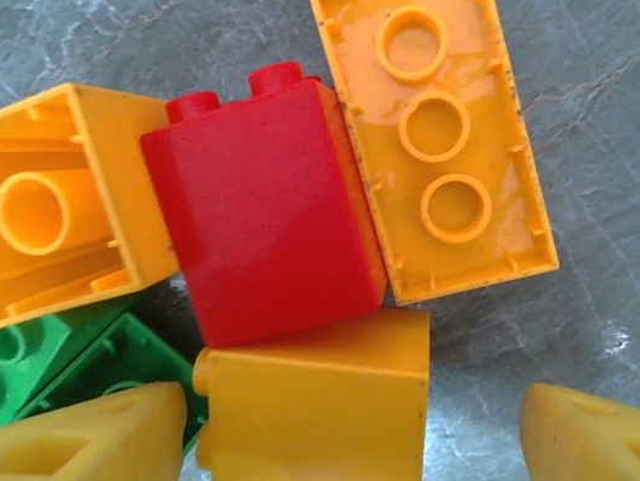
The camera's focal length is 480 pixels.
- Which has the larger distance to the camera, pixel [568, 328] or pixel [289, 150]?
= pixel [568, 328]
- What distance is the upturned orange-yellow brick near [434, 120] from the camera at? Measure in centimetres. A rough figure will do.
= 9
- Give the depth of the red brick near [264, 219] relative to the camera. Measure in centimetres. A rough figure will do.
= 8
